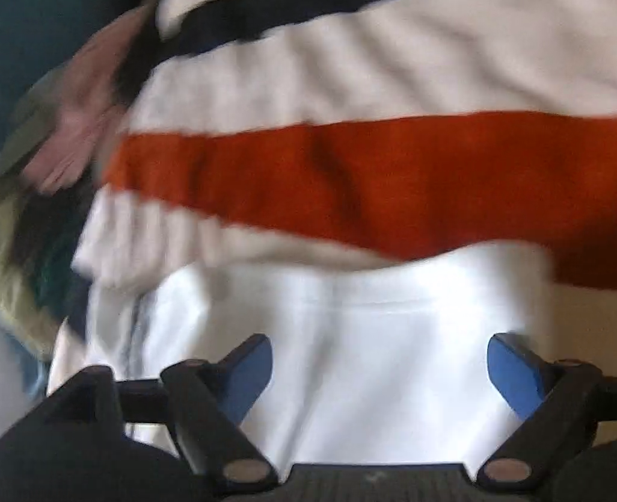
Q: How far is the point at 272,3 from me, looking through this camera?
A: The camera is 42.9 centimeters from the point at 272,3.
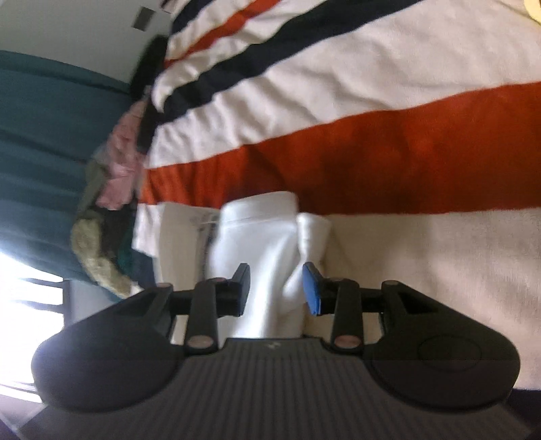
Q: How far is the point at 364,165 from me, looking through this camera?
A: The camera is 19.1 centimeters from the point at 364,165.
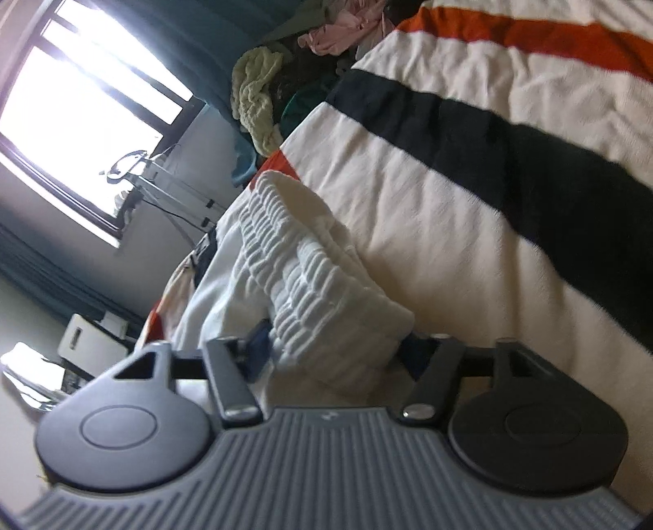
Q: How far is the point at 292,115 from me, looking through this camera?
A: The camera is 106.6 centimeters from the point at 292,115.
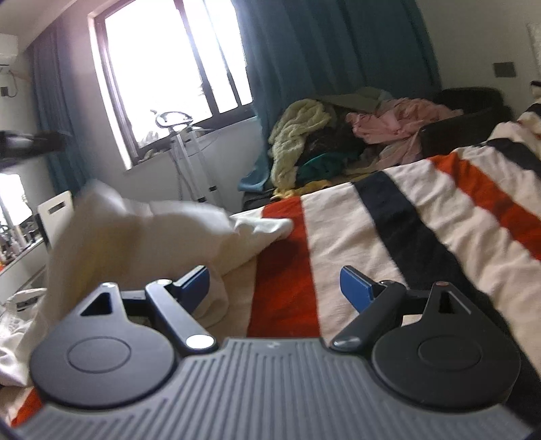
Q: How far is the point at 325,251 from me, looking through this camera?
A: The camera is 39.0 centimeters from the point at 325,251.
